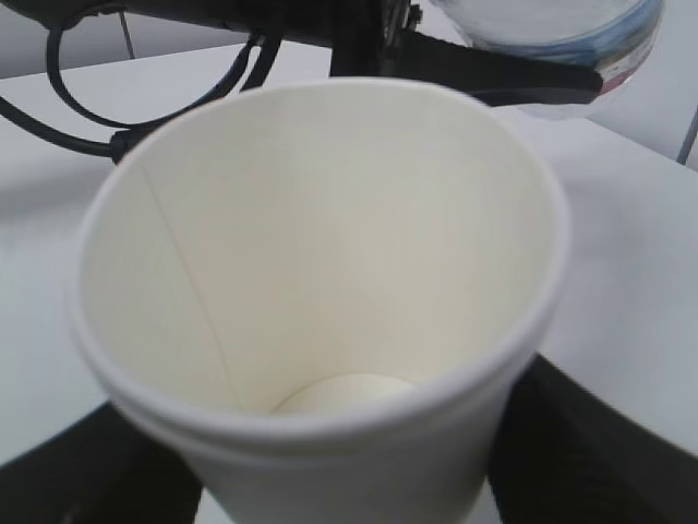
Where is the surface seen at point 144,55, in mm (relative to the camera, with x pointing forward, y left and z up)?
(617, 237, 214)

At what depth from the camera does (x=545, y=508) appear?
0.08 meters

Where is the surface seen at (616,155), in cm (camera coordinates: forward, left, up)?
(39.0, -19.2, 6.3)

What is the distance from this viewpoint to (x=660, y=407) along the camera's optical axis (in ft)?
0.71

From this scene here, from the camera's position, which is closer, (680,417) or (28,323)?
(680,417)

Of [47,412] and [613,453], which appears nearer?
[613,453]

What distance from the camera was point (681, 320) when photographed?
254 mm

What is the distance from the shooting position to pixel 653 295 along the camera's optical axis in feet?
0.88

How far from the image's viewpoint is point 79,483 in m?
0.07

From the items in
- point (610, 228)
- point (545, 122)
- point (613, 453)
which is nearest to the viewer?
point (613, 453)

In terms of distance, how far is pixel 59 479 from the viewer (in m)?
0.07

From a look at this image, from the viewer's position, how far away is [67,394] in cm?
22.8

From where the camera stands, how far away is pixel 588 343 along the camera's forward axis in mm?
244

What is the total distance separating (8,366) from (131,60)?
0.45 m

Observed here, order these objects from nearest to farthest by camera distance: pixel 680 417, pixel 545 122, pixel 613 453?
pixel 613 453
pixel 680 417
pixel 545 122

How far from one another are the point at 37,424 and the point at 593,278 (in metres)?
0.27

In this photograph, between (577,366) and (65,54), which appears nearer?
(577,366)

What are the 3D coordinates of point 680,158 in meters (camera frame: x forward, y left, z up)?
(0.392, -0.239, 0.061)

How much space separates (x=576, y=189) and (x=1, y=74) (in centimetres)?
59.7

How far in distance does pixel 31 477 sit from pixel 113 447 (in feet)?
0.03

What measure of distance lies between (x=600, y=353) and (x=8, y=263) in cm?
31.2

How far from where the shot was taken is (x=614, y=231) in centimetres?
31.4

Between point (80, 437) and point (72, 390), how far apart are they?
0.586ft
